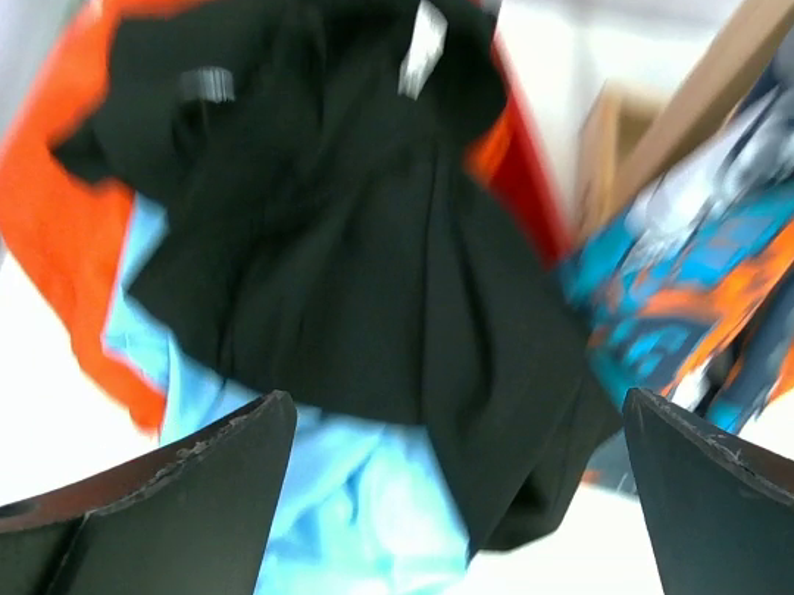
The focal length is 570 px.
Give me the fingertip distance to the light blue shorts at pixel (358, 553). Use cm. A rough figure will do. Return JSON.
Answer:
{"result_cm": 21}
Tell me which is closer to the gripper: the orange shorts at pixel (47, 228) or the black shorts at pixel (343, 259). Return JSON.
Answer:
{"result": "black shorts"}
